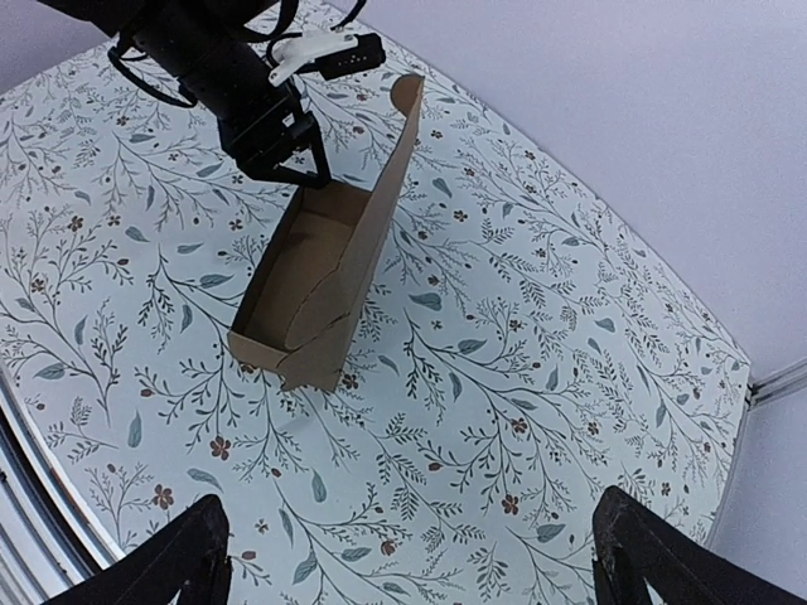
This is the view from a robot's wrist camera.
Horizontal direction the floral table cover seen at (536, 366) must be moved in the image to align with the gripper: left.
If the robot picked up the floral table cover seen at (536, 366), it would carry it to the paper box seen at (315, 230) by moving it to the left in the frame.
